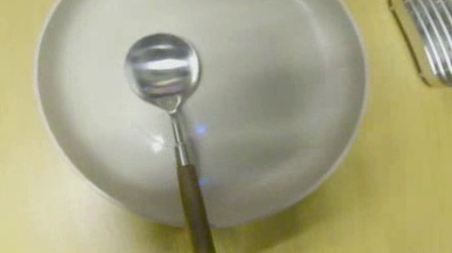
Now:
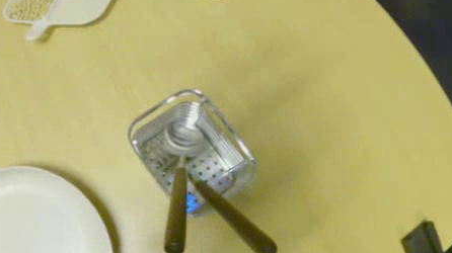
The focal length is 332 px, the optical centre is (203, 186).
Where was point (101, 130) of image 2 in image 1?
out of view
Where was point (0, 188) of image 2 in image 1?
out of view
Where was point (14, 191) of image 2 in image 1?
out of view
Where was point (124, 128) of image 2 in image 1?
out of view
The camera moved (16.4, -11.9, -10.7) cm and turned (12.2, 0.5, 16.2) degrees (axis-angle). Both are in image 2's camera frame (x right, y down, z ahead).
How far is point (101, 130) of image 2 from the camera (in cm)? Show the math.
Match in image 1: out of view, so can't triangulate
Estimated depth ≈ 34.8 cm
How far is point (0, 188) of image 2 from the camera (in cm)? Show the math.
Match in image 1: out of view, so can't triangulate
Estimated depth ≈ 31.4 cm
